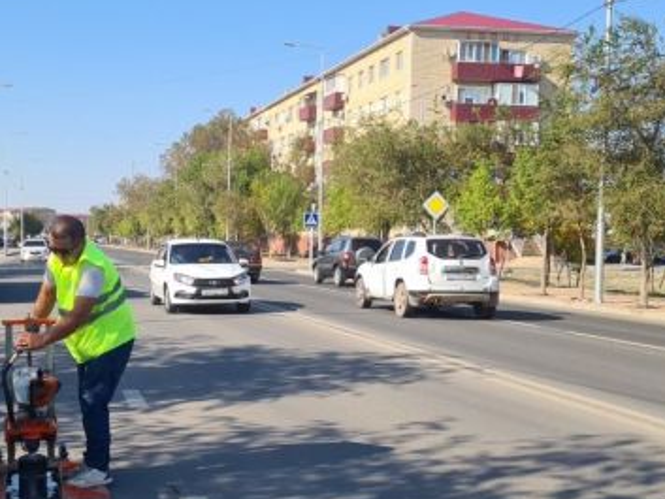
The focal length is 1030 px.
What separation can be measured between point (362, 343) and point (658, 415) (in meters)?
6.28

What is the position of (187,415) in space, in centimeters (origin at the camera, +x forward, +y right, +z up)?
(902, -128, -147)

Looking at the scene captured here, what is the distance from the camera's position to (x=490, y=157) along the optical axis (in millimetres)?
39298

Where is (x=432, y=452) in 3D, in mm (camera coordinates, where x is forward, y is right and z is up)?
(7679, 730, -1502)

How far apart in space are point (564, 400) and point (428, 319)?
428 inches

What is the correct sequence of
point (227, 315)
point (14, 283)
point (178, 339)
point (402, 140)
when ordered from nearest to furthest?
1. point (178, 339)
2. point (227, 315)
3. point (14, 283)
4. point (402, 140)

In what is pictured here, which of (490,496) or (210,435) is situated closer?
(490,496)

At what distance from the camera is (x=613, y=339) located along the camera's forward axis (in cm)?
1777

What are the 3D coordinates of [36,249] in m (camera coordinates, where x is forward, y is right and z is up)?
(65.43, -19.24, 0.03)

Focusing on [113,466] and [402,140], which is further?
[402,140]

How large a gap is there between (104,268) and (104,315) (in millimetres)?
293

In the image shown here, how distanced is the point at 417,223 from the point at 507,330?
72.9 ft

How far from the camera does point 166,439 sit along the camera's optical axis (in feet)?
25.9

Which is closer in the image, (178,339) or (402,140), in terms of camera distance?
(178,339)

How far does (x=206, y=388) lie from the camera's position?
10629mm

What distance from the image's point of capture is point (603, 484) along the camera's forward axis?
22.4 ft

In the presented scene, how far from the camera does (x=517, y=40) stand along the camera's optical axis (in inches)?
2792

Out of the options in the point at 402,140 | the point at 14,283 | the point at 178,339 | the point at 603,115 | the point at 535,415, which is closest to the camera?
the point at 535,415

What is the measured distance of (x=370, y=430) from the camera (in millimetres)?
8544

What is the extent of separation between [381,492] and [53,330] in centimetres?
226

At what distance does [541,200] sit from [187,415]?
21.5 meters

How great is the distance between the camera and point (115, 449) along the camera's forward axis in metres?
7.51

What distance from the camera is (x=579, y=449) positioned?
26.1 feet
